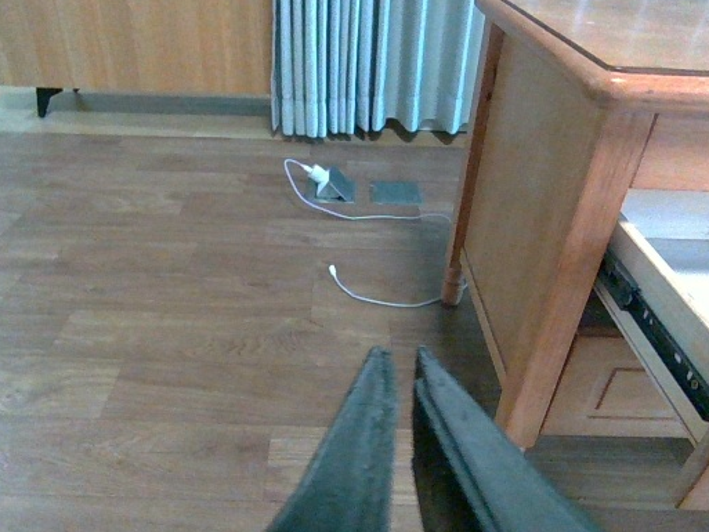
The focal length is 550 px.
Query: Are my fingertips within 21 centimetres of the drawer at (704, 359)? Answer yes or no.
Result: No
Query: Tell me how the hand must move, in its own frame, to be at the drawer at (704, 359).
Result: 22.8 centimetres right, 16.8 centimetres down and 19.7 centimetres forward
